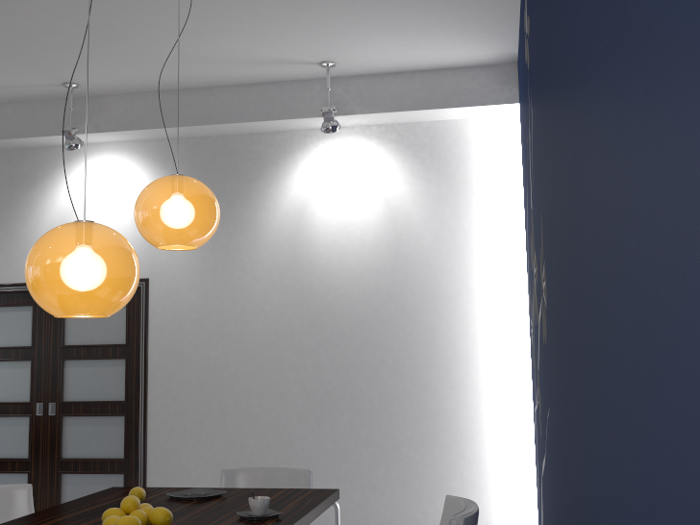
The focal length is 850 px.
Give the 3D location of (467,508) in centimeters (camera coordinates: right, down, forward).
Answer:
(45, 94, 328)

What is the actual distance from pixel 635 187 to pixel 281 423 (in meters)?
5.58

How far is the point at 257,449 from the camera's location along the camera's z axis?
6.53 meters

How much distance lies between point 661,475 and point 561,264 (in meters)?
1.63

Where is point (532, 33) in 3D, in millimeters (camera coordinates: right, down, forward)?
(828, -1043, 3871)

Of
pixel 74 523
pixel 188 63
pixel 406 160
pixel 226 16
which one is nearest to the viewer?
pixel 74 523

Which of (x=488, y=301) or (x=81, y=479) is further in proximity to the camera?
(x=81, y=479)

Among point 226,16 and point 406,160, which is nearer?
point 226,16

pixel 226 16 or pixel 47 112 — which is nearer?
pixel 226 16

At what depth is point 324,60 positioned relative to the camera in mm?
6055

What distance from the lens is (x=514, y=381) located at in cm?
625

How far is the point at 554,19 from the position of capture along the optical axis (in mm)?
2517

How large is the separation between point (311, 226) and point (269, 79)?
1.17 m

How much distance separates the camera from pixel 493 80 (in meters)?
6.22

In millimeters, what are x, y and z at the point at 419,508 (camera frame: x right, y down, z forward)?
(510, 1800, 6270)

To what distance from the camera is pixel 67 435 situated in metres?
6.85

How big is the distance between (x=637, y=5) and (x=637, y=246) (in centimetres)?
32

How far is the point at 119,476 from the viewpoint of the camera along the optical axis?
674 centimetres

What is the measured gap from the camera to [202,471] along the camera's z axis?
6.59 meters

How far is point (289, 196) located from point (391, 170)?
2.72 ft

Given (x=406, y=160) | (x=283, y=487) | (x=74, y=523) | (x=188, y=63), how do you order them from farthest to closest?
(x=406, y=160) > (x=188, y=63) > (x=283, y=487) > (x=74, y=523)

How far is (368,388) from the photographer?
6432mm

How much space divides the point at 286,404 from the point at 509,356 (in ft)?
5.65
